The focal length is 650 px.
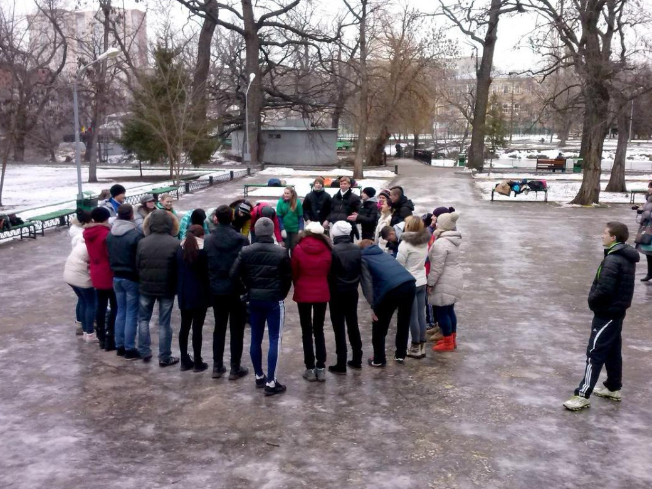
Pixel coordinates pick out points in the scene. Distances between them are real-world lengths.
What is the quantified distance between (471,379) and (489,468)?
1.84 metres

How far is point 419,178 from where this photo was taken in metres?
32.3

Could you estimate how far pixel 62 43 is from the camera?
113 ft

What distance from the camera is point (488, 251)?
13.6m

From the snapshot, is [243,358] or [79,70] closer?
[243,358]

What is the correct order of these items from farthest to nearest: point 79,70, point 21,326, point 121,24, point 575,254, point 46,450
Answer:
point 121,24, point 79,70, point 575,254, point 21,326, point 46,450

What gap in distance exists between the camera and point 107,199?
32.1ft

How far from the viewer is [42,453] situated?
5.18 meters

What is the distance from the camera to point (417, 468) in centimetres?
495

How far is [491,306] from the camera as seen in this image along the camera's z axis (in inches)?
373

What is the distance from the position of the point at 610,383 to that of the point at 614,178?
70.7ft

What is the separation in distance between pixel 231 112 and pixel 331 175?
40.6ft

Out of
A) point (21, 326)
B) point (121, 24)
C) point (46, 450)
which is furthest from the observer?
point (121, 24)

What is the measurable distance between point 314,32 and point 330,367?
108 feet

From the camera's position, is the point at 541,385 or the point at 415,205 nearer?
the point at 541,385

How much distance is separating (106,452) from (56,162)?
43.6 metres

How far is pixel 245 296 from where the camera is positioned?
6.27m

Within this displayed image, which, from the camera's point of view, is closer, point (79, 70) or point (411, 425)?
point (411, 425)

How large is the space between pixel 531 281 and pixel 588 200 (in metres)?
11.7

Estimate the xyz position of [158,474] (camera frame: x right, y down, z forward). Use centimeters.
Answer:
(-126, 172, 487)

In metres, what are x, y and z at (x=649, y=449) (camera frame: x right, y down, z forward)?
(2.61, 1.65, 5.26)

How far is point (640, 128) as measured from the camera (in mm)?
39770

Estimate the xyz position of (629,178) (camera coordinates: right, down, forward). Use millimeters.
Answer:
(15238, -3290, 32548)
